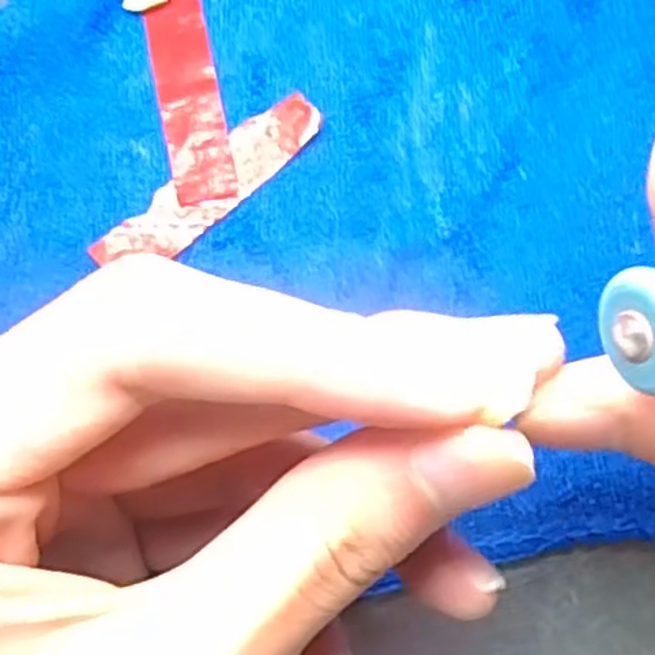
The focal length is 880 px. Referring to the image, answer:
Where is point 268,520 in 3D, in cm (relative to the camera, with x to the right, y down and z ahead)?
(-0.8, 2.7, 12.4)

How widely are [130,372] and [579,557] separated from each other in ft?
0.37

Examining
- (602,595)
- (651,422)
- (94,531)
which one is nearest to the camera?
(651,422)

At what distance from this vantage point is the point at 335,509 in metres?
0.12

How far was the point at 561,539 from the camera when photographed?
17.9 cm

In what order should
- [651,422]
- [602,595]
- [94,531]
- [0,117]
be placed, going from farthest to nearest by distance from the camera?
[0,117] > [602,595] > [94,531] > [651,422]

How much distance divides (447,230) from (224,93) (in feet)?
0.20

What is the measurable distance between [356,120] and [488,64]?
0.03 metres

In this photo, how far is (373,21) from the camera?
0.678 ft

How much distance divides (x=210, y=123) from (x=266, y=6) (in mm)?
34

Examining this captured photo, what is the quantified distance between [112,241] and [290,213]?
4.0 cm

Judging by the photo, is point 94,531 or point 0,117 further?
point 0,117

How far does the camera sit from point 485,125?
20.0 centimetres

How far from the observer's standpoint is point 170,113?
200 millimetres

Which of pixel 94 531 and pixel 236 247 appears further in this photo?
pixel 236 247

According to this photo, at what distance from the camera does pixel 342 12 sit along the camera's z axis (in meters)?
0.21

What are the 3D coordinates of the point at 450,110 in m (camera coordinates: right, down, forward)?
(0.028, -0.050, 0.201)

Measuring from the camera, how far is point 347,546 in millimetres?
119

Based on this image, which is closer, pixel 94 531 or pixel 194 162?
pixel 94 531

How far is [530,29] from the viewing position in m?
0.20

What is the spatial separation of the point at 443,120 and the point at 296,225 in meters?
0.04

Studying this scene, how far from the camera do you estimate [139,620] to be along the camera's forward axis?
118 mm

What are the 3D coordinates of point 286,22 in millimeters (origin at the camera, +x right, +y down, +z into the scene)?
(-10, -73, 208)
